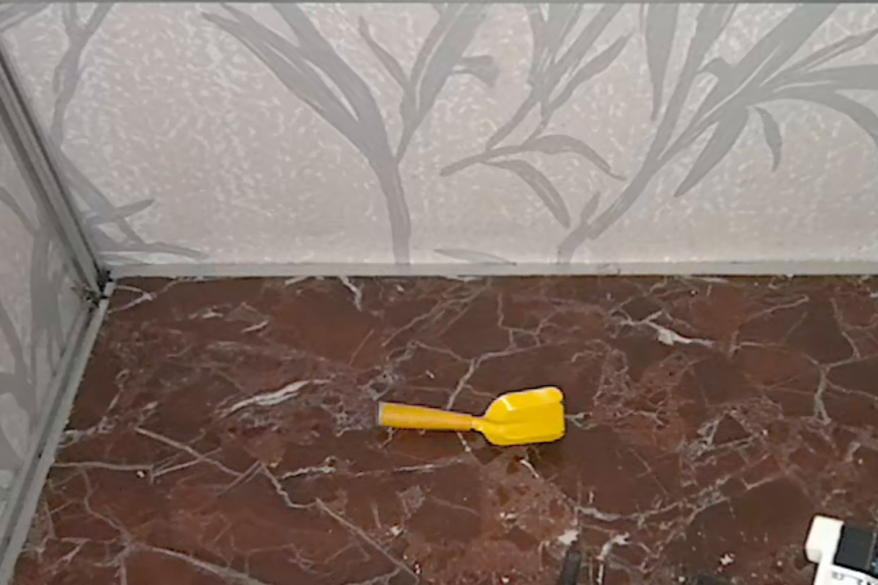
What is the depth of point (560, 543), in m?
1.00
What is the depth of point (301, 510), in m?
1.03
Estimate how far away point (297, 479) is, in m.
1.06
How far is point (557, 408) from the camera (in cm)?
108.9
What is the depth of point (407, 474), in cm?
105.5
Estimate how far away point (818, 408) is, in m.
1.11
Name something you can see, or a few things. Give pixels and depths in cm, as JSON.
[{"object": "yellow toy shovel", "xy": [524, 415], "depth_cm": 109.9}]
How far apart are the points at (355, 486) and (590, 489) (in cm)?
24.4
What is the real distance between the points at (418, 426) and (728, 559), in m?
0.35
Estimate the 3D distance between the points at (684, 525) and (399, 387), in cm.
35.1
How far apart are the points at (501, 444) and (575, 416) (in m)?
0.09
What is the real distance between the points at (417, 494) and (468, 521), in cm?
6.3
